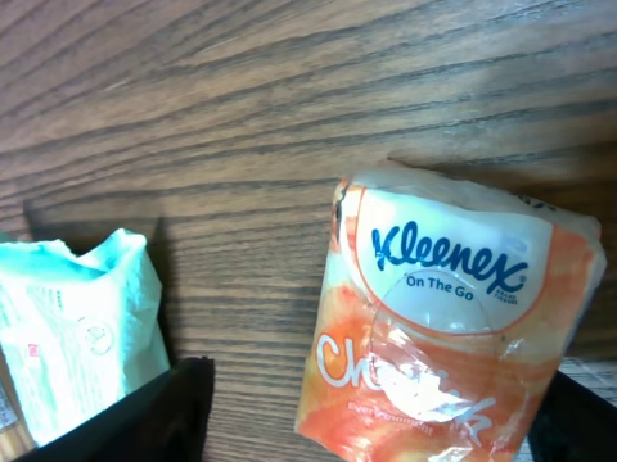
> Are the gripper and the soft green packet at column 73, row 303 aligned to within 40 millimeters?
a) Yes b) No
b)
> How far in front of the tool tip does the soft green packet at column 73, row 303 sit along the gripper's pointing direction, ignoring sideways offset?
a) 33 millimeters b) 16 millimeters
a)
